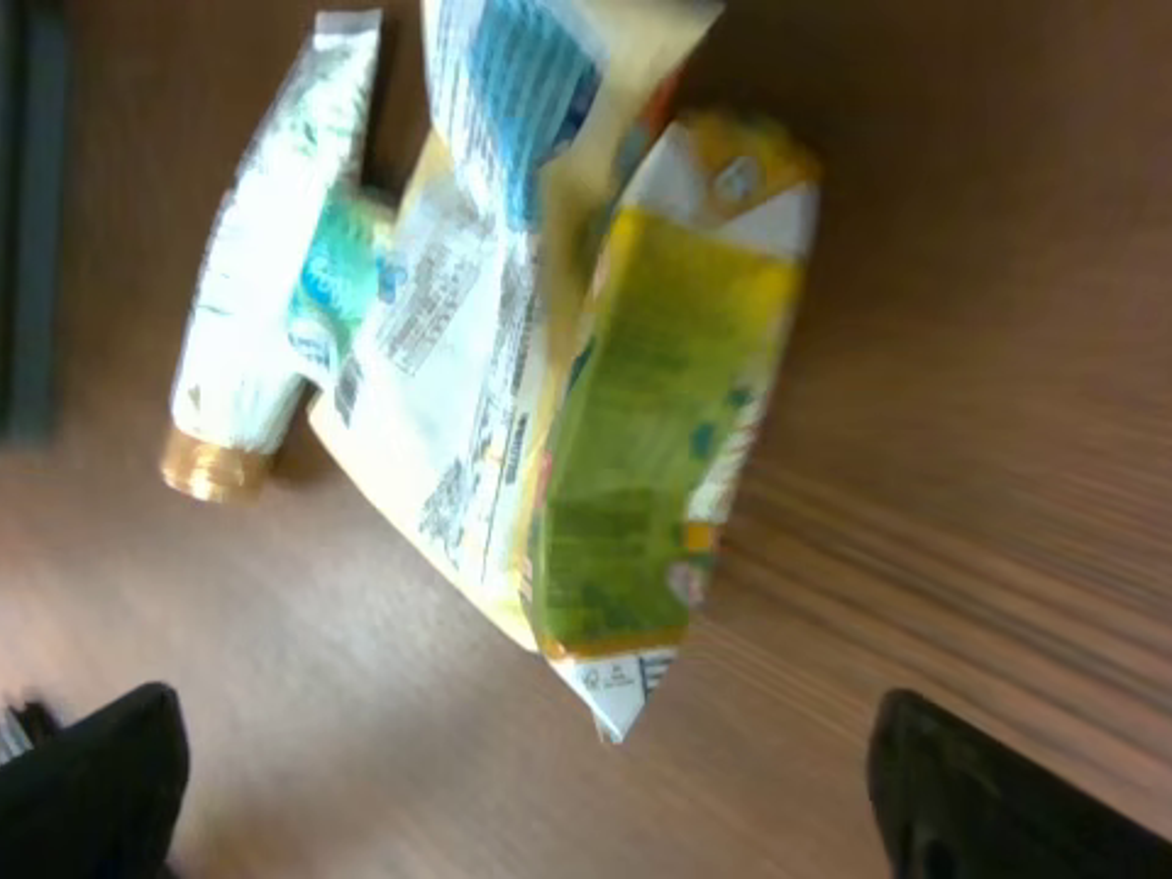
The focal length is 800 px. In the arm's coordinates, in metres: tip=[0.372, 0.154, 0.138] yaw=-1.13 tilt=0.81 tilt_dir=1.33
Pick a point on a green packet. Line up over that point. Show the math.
Green packet: at (340, 289)
Going straight down, the gripper lands at: (881, 591)
Gap right in the picture: about -0.199 m
Gap up in the picture: about 0.104 m
Picture right, in the arm's axes = (cos(yaw), sin(yaw)) = (cos(-1.13), sin(-1.13)) = (0.427, -0.904)
Picture up, in the arm's axes = (-sin(yaw), cos(yaw)) = (0.904, 0.427)
Move = gap right * picture right + gap up * picture up = -0.199 * (0.427, -0.904) + 0.104 * (0.904, 0.427) = (0.009, 0.224) m
Target = tip + move = (0.372, 0.154) + (0.009, 0.224) = (0.381, 0.378) m
Distance to move = sqrt(0.009^2 + 0.224^2) = 0.224 m
Lined up before moving (within 0.02 m)? 0.224 >= 0.02, so no
